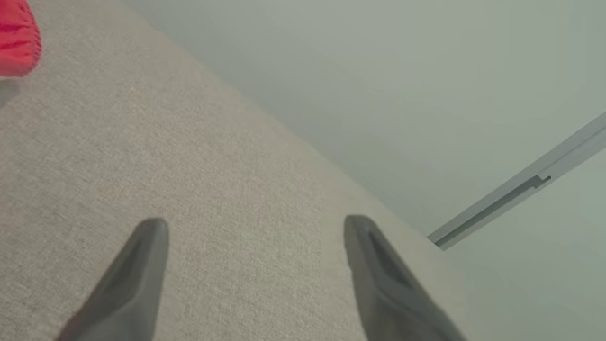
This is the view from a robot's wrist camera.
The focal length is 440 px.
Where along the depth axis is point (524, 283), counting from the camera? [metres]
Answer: about 1.067 metres
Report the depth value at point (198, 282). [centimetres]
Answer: about 23.1 centimetres
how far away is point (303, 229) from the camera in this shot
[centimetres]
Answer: about 34.1 centimetres
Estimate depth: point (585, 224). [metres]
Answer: about 0.969 metres
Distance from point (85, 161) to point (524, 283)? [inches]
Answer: about 42.5 inches
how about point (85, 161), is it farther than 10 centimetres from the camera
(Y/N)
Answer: Y
